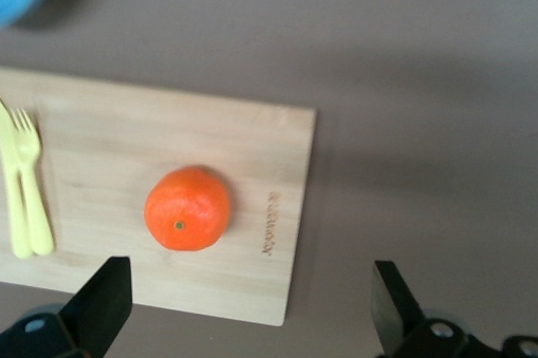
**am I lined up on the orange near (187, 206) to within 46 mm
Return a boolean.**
false

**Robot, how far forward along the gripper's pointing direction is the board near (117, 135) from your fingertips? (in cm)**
Roughly 23.0 cm.

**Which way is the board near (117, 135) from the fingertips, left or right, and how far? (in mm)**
143 mm to the left to line up with the board near (117, 135).

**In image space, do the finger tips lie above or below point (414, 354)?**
In the frame, the finger tips are above point (414, 354).

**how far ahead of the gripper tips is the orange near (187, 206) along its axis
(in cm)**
It's 18.1 cm.

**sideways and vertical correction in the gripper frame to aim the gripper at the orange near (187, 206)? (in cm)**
To line the gripper up with the orange near (187, 206) in its own frame, it should move 6.7 cm to the left and 2.0 cm down.

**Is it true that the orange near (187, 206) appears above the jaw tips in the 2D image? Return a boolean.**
True.

